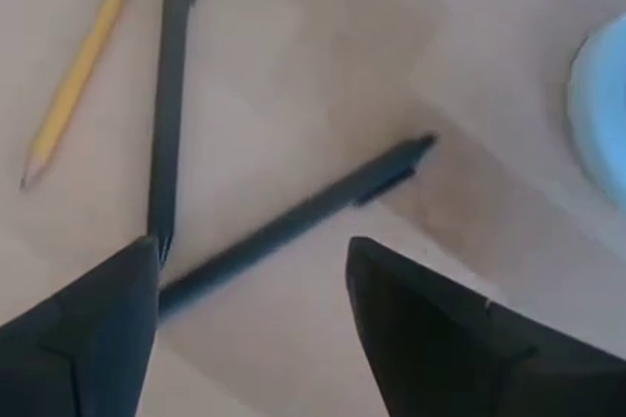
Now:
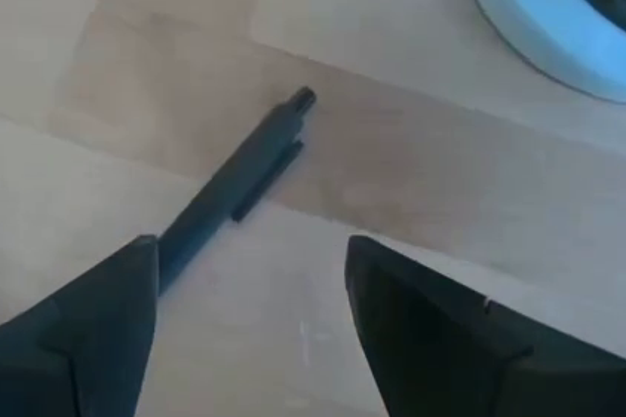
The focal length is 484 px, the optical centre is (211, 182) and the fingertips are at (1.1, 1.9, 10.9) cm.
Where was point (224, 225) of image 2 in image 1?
[346, 208]
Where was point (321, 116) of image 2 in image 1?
[435, 156]
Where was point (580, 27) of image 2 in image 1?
out of view
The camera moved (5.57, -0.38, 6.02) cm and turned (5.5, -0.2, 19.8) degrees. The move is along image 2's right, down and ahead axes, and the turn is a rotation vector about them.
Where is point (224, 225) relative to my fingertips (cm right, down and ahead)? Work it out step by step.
Match in image 1: (346, 208)
Lens distortion: small
With the camera's turn undone = (346, 208) rotated by (-5.5, 0.2, -19.8) degrees = (357, 206)
Disparity in x = 357 − 224 = 133 px
Pixels from centre = 357 − 211 = 146 px
Depth = (focal length × move right − pixels from centre × move ahead) / disparity = (484 × 5.57 − 146 × 6.02) / 133 = (2695.88 − 878.92) / 133 = 1816.96 / 133 = 13.7 cm
Right of the camera = (x − centre x) × depth / focal length = (224 − 211) × 13.7 / 484 = 0.4 cm
Down from the camera = (y − centre y) × depth / focal length = (225 − 182) × 13.7 / 484 = 1.2 cm
From the fingertips = (right, down, depth) − fingertips = (0.4, 1.2, 13.7) − (1.1, 1.9, 10.9) = (-0.7, -0.7, 2.8) cm
Between the fingers? no
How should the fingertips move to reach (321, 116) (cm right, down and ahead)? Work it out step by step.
Match in image 1: (435, 156)
Lens distortion: small
With the camera's turn undone = (435, 156) rotated by (-5.5, 0.2, -19.8) degrees = (421, 127)
Disparity in x = 421 − 321 = 100 px
Pixels from centre = 421 − 211 = 210 px
Depth = (focal length × move right − pixels from centre × move ahead) / disparity = (484 × 5.57 − 210 × 6.02) / 100 = (2695.88 − 1264.2) / 100 = 1431.68 / 100 = 14.3 cm
Right of the camera = (x − centre x) × depth / focal length = (321 − 211) × 14.3 / 484 = 3.2 cm
Down from the camera = (y − centre y) × depth / focal length = (116 − 182) × 14.3 / 484 = -2.0 cm
From the fingertips = (right, down, depth) − fingertips = (3.2, -2.0, 14.3) − (1.1, 1.9, 10.9) = (2.1, -3.9, 3.4) cm
Between the fingers? no
